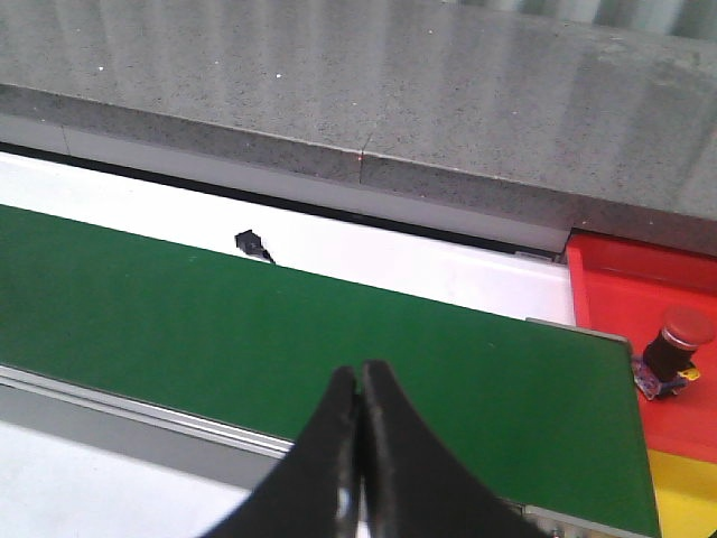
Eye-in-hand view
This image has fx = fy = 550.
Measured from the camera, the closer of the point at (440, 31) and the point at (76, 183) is the point at (76, 183).
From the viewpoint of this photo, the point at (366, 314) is 0.416 m away.
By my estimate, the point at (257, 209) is 0.629 m from the camera.
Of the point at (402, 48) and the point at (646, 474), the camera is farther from the point at (402, 48).
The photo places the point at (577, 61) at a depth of 0.813 m.
